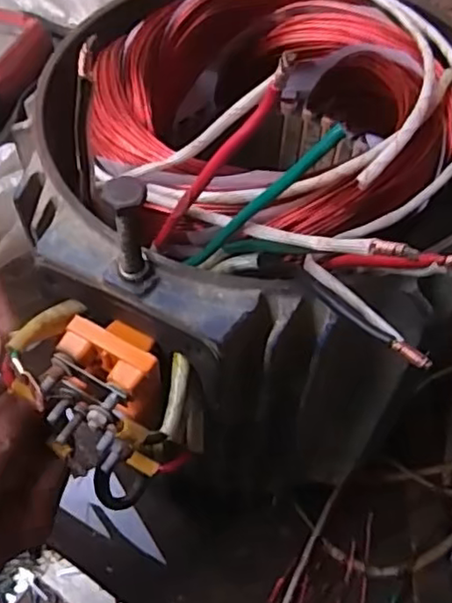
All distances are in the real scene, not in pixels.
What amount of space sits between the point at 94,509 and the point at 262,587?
0.428ft

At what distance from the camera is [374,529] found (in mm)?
446

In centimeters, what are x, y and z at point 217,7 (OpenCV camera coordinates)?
(-0.5, -14.9, 32.8)

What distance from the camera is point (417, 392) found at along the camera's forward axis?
505mm

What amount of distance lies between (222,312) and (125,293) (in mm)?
38

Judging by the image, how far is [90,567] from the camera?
0.432m

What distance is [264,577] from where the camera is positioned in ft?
1.402

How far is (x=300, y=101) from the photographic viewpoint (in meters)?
0.385

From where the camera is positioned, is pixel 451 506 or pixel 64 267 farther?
pixel 451 506

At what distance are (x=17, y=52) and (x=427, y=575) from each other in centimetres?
49.3

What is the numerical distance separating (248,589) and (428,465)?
15.5 centimetres

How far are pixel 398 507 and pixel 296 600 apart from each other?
0.323 feet

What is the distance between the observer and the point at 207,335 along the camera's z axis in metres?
0.237

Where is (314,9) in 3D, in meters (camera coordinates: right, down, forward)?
(0.044, -0.148, 0.330)

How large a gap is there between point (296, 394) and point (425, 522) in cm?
22.4

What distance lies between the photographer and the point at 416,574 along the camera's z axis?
1.377ft

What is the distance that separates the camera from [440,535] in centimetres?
43.6

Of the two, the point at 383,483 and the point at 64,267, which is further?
the point at 383,483

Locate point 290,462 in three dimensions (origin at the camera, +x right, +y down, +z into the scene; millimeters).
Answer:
(42, 105, 411)

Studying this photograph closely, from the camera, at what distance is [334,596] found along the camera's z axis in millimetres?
421
